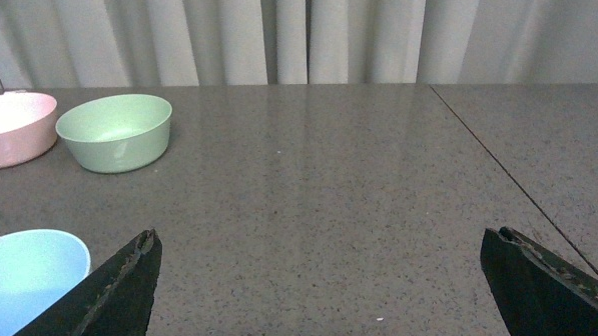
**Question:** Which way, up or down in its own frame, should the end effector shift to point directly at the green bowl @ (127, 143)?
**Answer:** down

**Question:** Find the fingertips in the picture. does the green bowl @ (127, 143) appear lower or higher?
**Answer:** higher

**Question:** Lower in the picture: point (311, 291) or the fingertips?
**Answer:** point (311, 291)

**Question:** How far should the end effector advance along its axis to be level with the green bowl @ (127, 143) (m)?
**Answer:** around 0.256 m

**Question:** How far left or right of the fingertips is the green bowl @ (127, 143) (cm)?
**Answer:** left by 15.3 cm

